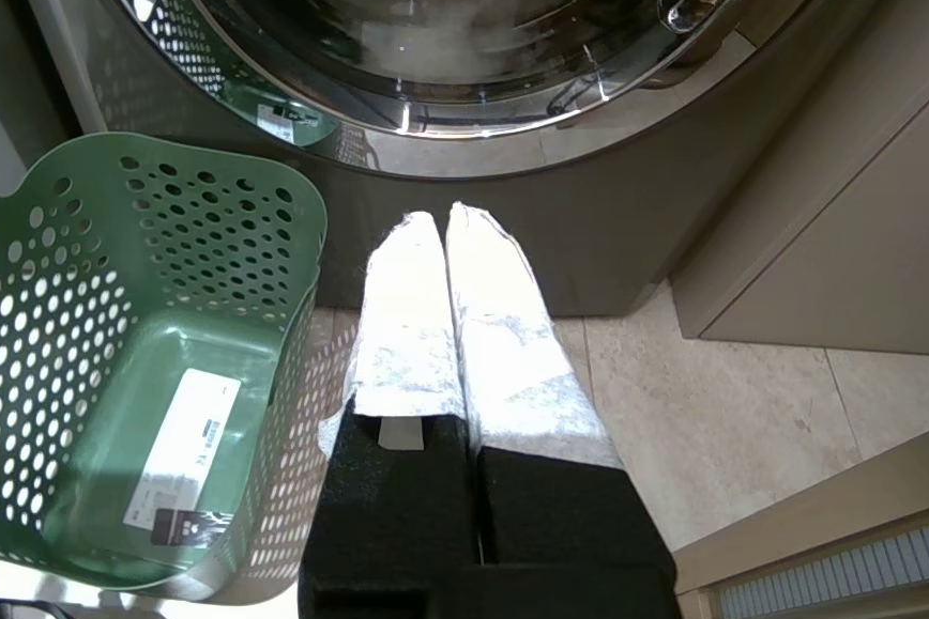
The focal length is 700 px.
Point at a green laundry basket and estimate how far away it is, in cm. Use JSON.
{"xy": [128, 325], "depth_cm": 81.2}
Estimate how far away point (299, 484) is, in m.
0.753
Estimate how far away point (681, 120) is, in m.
0.591
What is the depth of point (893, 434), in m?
0.861
